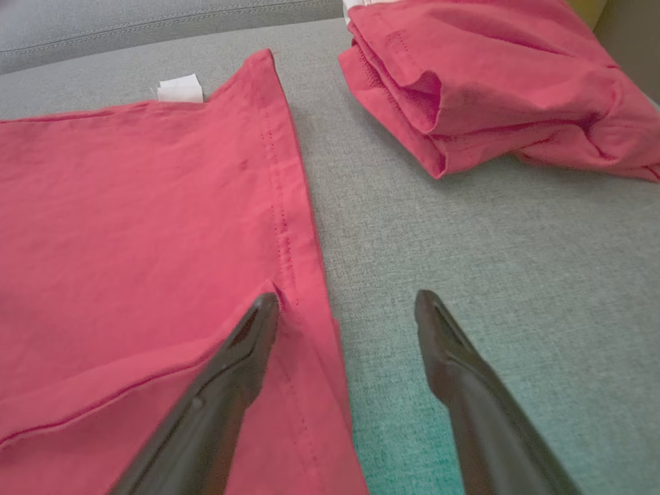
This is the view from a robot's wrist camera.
How far is the surface at (25, 31) from where the picture was taken?
Answer:
45.6 centimeters.
depth from camera for the surface at (196, 328)
Answer:
13.0 centimeters.
camera to the surface at (454, 161) distance pls
Answer:
16.1 centimeters.
